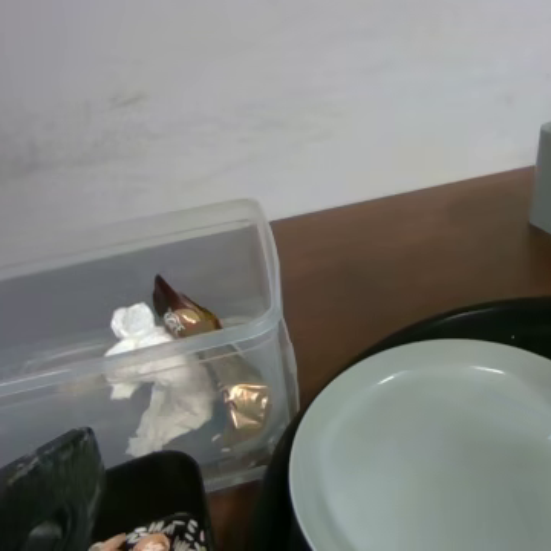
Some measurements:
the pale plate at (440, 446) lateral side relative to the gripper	right
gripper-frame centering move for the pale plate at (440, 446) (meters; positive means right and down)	0.056, 0.149
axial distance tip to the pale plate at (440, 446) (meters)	0.151
